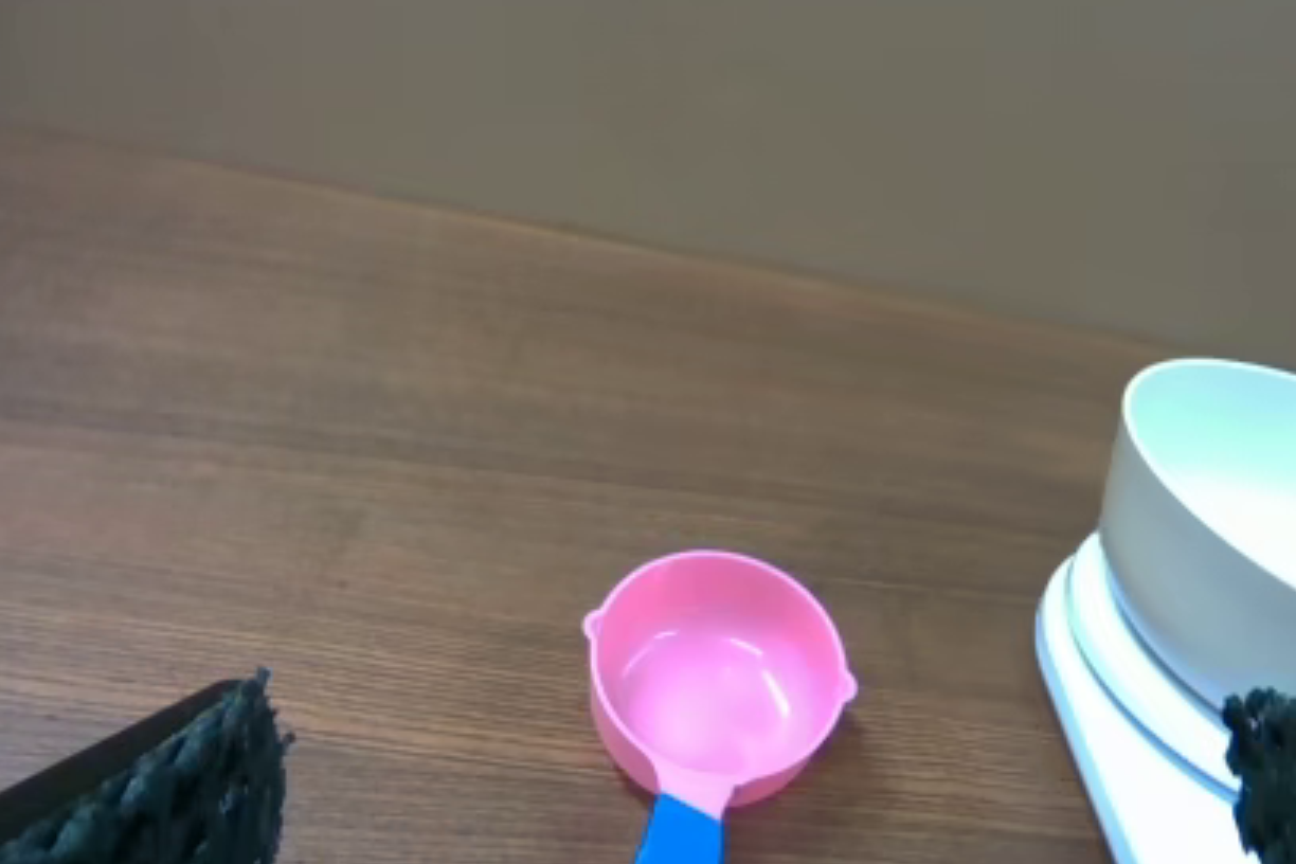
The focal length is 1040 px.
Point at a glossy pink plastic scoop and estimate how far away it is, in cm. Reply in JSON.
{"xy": [722, 678], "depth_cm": 32.0}
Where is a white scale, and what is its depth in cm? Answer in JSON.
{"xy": [1145, 729], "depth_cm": 32.0}
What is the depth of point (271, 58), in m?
0.551
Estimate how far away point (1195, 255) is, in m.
0.648
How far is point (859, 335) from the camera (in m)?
0.581
